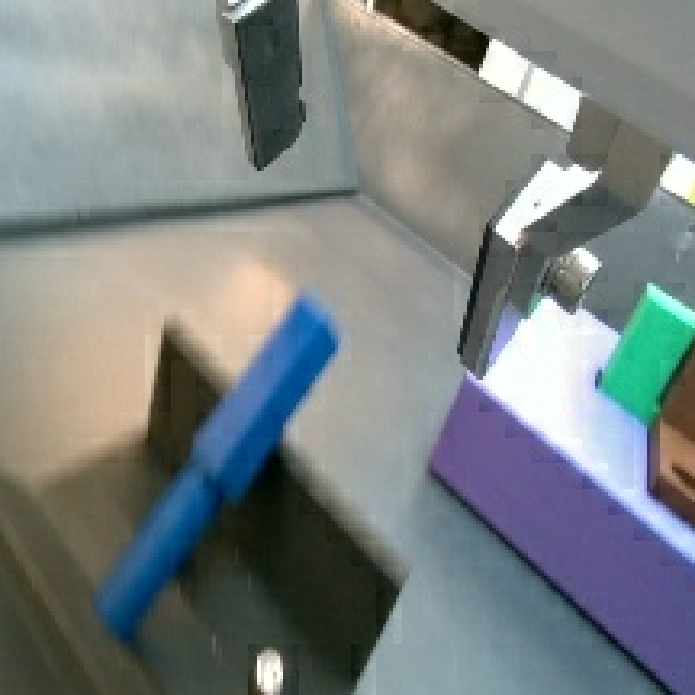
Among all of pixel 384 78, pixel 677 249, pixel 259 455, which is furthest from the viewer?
pixel 384 78

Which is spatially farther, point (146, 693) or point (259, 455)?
point (259, 455)

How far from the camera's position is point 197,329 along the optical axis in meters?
0.301

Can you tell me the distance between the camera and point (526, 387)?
288 millimetres

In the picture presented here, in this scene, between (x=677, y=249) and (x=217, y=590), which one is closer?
(x=217, y=590)

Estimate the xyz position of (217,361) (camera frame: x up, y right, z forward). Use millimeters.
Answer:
(-6, -75, 288)

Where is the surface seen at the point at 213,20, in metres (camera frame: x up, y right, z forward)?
(0.222, -0.121, 0.446)

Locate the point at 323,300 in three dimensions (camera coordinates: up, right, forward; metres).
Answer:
(0.027, -0.019, 0.390)

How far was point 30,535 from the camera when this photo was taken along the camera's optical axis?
0.487ft

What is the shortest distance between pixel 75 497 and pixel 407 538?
150mm

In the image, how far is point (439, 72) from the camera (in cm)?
56.7

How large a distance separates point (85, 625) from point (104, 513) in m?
0.057

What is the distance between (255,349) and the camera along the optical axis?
31.1 centimetres

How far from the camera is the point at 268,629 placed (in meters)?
0.183

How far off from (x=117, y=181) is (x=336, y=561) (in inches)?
10.69

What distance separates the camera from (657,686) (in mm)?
252

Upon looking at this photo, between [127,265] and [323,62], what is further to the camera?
[323,62]

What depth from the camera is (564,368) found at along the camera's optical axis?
330 millimetres

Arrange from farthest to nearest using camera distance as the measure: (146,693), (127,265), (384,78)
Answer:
1. (384,78)
2. (127,265)
3. (146,693)

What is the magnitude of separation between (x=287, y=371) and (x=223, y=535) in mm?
66

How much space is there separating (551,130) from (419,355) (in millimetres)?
266

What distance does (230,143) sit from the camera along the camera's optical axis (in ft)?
1.444

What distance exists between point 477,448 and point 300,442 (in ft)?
0.316
